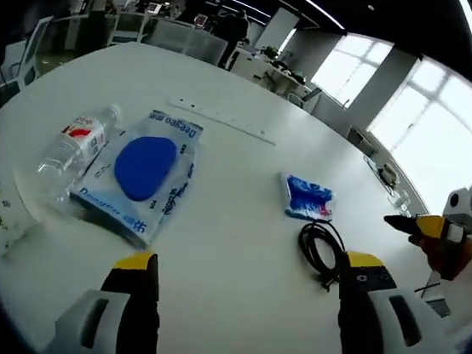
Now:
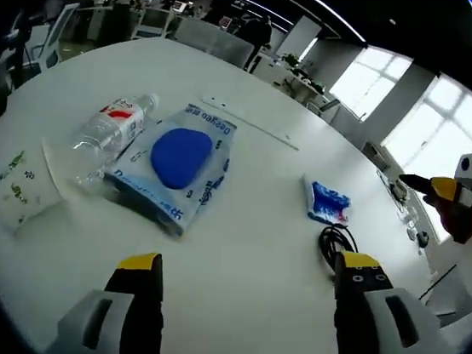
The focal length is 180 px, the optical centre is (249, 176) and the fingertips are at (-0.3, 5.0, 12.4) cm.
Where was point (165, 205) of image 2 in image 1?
[129, 219]
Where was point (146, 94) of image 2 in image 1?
[108, 107]
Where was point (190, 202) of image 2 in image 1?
[153, 213]
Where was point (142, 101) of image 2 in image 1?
[104, 114]
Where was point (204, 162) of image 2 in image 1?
[168, 169]
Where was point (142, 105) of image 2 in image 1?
[103, 119]
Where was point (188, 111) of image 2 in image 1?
[152, 117]
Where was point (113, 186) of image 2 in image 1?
[80, 205]
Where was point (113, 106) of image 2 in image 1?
[74, 125]
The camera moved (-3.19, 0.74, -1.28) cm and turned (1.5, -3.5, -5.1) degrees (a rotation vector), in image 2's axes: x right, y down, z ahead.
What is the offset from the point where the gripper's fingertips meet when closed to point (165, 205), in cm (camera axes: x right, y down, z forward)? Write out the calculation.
Same point in image 1: (129, 219)
Lens distortion: too large to triangulate
Depth ~ 17.4 cm
Right of the camera ~ -8.8 cm
Down from the camera ~ 3.1 cm
Offset = (right, down, depth) - fingertips = (-8.8, 3.1, 17.4) - (-0.3, 5.0, 12.4) = (-8.5, -1.9, 5.0) cm
Is that point where the fingertips would close? no
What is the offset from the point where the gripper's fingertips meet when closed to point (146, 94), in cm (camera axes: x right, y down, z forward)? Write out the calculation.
Same point in image 1: (108, 107)
Lens distortion: too large to triangulate
Depth ~ 22.4 cm
Right of the camera ~ -15.7 cm
Down from the camera ~ -12.5 cm
Offset = (right, down, depth) - fingertips = (-15.7, -12.5, 22.4) - (-0.3, 5.0, 12.4) = (-15.4, -17.5, 10.0) cm
Is that point where the fingertips would close? no
